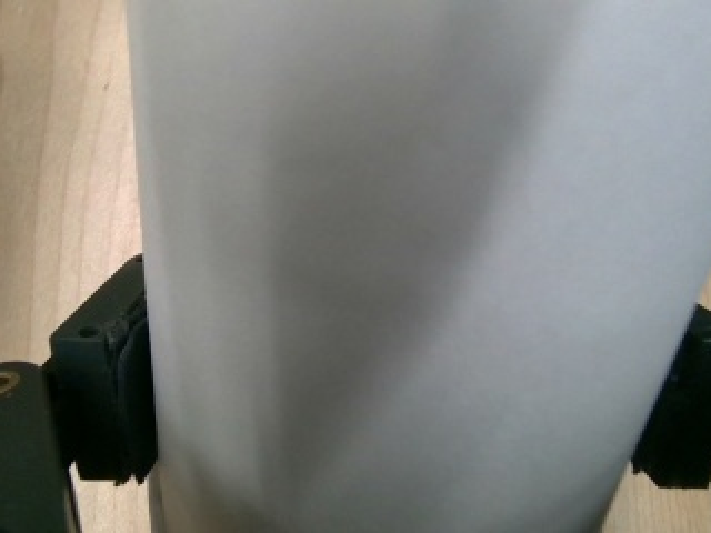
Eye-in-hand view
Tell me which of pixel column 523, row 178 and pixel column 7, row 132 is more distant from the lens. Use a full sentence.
Between pixel column 523, row 178 and pixel column 7, row 132, the one lying at greater depth is pixel column 7, row 132.

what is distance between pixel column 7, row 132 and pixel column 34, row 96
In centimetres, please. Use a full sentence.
The 3D distance between pixel column 7, row 132 and pixel column 34, row 96 comes to 1.4 centimeters.

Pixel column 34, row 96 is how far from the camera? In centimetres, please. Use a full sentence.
Pixel column 34, row 96 appears at a camera distance of 14.3 centimeters.

